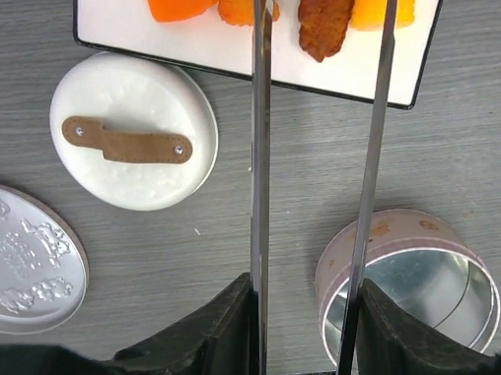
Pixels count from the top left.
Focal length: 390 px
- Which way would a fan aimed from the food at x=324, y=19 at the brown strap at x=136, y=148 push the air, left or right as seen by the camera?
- left
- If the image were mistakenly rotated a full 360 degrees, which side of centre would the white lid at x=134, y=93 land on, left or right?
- left
